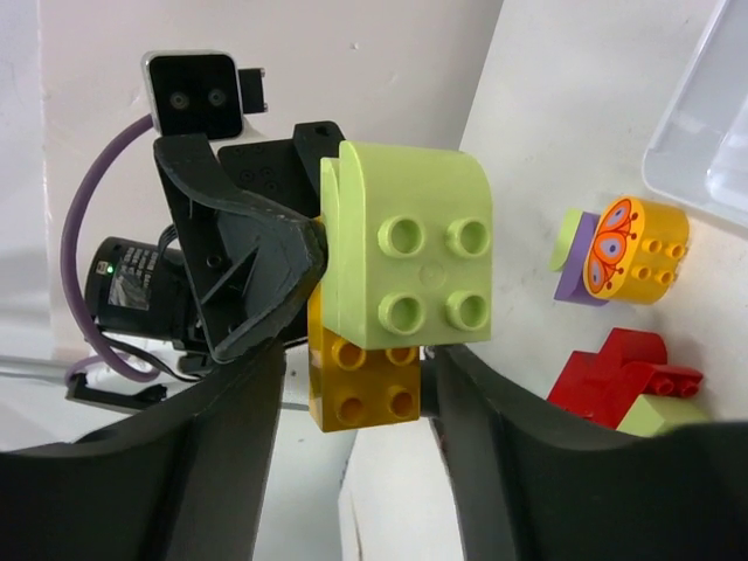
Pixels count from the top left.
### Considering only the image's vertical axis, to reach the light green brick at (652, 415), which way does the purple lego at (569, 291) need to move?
Down.

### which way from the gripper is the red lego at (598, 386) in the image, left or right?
Right.

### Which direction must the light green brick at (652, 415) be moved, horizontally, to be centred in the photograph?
Left.

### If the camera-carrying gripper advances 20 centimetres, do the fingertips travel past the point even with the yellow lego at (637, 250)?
Yes.

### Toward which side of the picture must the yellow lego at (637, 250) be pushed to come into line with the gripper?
Left.

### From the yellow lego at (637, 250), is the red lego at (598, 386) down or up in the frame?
Down.

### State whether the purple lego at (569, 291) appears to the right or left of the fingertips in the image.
Right.

